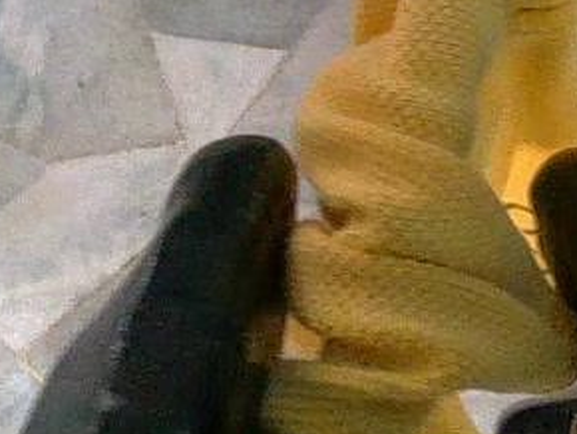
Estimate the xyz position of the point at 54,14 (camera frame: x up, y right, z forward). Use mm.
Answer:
(240, -275, 958)

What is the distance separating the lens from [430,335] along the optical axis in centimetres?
7.3

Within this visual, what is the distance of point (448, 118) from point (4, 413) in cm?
86.7

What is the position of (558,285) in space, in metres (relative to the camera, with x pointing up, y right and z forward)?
(-0.008, 0.031, 0.091)

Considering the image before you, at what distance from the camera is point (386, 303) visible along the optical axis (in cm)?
7.4

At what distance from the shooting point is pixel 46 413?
65 millimetres

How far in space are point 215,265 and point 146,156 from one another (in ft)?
2.772

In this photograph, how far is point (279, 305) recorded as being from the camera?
0.078 meters

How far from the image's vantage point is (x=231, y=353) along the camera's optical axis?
6.5cm

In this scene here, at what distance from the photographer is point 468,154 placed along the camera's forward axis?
0.266ft

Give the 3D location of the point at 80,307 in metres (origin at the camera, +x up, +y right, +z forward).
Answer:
(-0.092, -0.215, 0.873)

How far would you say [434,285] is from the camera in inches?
2.96

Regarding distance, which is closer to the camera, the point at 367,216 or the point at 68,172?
the point at 367,216

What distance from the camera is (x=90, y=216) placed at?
2.937ft

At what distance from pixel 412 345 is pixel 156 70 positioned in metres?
0.881

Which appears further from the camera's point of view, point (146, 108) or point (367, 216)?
point (146, 108)

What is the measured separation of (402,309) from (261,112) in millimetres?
831

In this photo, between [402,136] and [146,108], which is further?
[146,108]

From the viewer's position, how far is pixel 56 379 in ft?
0.223

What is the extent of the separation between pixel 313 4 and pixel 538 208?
85.4cm

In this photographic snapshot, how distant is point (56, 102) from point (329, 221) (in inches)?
35.44
